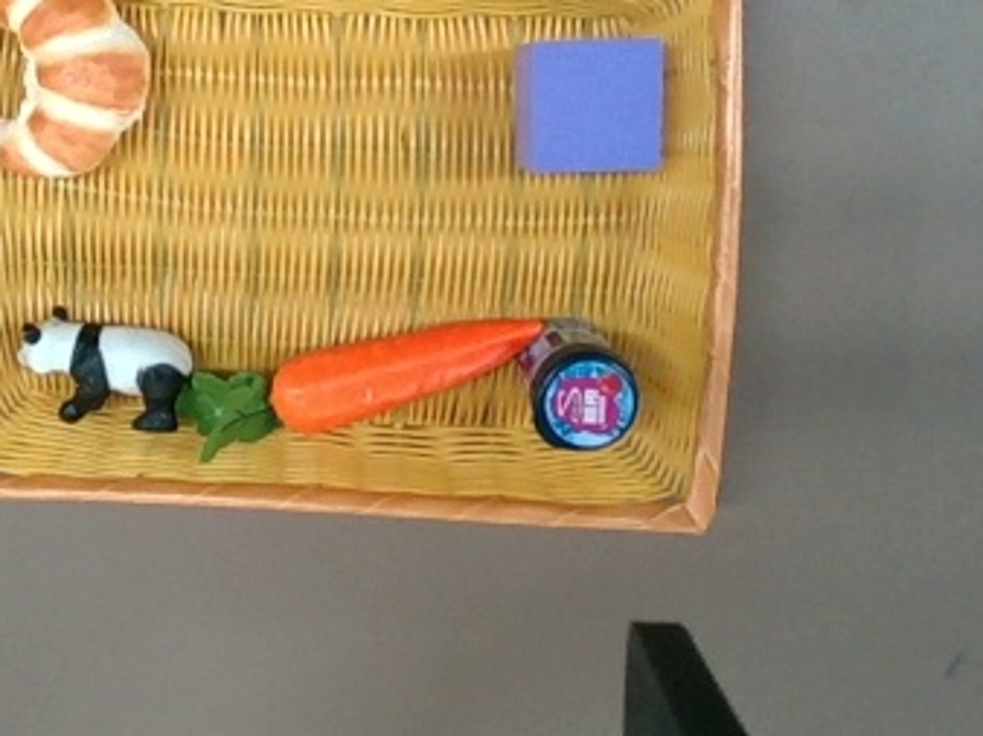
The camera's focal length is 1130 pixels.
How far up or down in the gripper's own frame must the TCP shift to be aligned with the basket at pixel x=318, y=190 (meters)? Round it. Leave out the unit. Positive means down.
-0.06
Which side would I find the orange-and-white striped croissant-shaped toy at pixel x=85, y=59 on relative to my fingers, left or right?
left
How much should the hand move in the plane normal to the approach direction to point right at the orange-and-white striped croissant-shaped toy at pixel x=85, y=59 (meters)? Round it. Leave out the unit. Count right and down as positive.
(-0.12, -0.13)
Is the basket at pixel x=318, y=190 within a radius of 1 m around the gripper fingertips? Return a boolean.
True
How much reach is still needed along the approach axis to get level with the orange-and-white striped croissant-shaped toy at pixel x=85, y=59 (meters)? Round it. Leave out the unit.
0.38
